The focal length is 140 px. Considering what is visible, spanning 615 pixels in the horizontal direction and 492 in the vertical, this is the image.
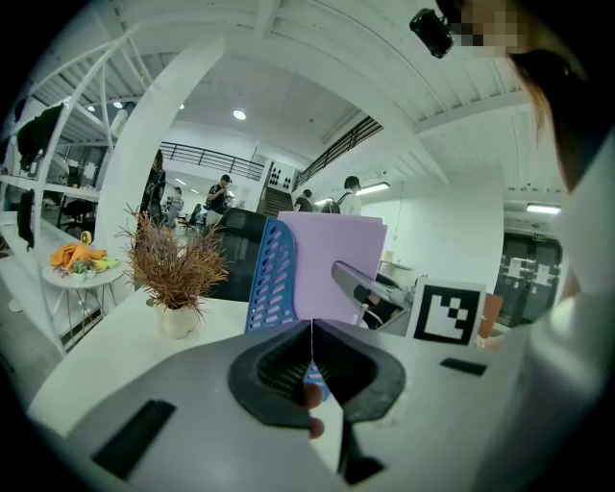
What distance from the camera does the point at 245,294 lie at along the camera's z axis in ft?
2.822

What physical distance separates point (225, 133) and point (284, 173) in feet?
12.107

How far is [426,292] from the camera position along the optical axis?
10.6cm

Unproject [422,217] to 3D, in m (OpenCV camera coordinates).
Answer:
(2.107, -0.560, 2.280)

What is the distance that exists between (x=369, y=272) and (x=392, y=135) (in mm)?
2476

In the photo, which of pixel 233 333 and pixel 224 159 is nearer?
pixel 233 333

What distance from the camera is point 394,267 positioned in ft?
7.407

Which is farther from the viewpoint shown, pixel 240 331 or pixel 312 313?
pixel 240 331

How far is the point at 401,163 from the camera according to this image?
221.1 cm

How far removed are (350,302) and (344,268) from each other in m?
0.051

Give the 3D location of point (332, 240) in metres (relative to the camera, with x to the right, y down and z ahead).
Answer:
(0.038, -0.011, 0.232)

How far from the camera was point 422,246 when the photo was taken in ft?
7.272

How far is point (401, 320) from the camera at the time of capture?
123 mm

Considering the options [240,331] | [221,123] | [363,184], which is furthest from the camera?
[221,123]

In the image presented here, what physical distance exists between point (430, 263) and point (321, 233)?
2.713 meters

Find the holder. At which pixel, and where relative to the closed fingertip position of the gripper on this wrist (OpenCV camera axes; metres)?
(271, 275), offset (-0.088, 0.006, 0.189)

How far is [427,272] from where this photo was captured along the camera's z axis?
2.051 metres

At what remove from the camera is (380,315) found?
0.152m
